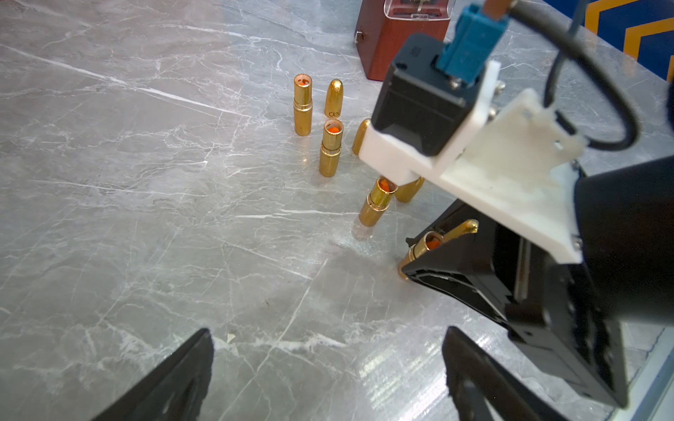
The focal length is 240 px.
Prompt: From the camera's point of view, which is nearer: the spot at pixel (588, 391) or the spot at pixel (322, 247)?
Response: spot at pixel (588, 391)

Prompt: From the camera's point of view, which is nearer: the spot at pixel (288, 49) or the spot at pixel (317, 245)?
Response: spot at pixel (317, 245)

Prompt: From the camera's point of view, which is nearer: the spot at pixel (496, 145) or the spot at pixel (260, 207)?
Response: spot at pixel (496, 145)

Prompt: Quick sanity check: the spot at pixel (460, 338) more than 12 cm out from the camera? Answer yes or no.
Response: No.

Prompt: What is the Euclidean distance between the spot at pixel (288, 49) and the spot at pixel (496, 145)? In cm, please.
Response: 31.6

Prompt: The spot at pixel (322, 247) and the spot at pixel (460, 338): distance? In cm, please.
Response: 13.6

